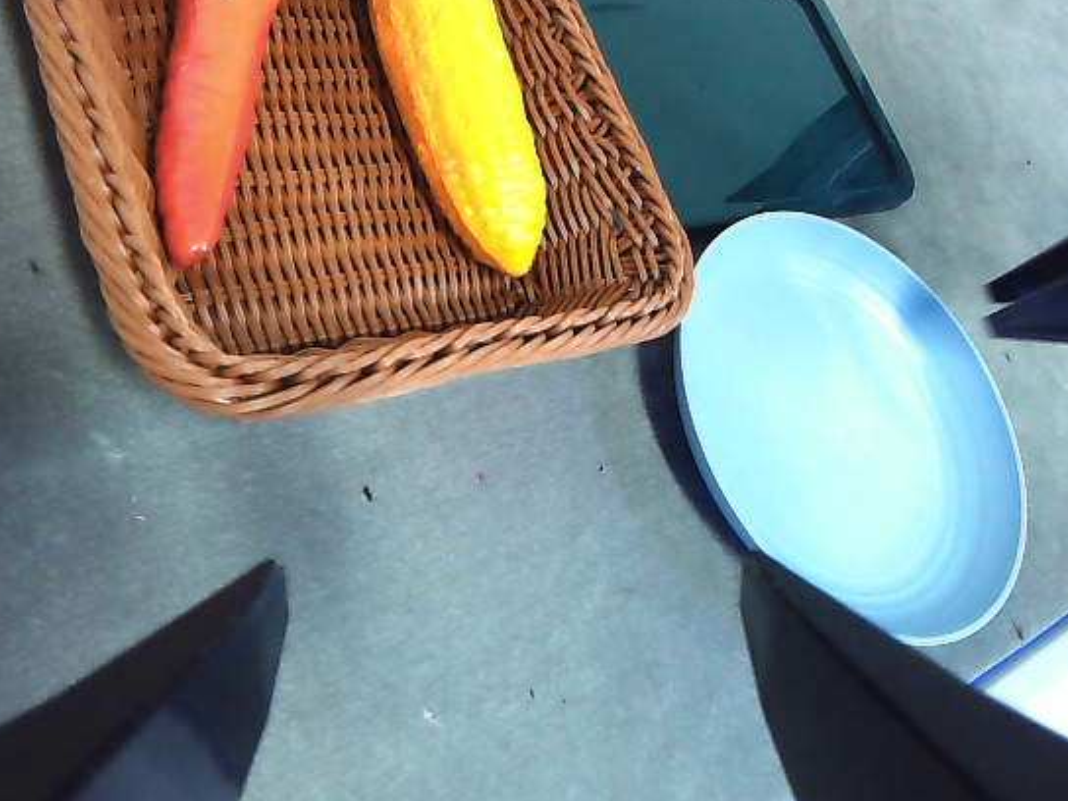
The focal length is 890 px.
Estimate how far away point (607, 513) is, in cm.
34.5
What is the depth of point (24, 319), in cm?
27.3
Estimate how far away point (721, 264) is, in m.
0.416
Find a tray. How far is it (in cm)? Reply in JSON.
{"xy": [752, 101], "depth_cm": 49.2}
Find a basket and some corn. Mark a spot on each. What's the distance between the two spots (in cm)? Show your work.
Basket: at (338, 295), depth ≈ 31.2 cm
Corn: at (434, 20), depth ≈ 32.8 cm
Gap in the image plane ≈ 10.7 cm
Depth gap = 32.8 − 31.2 = 1.6 cm
Distance = √(gap in the image plane² + depth gap²) = √(10.7² + 1.6²) = 10.8 cm
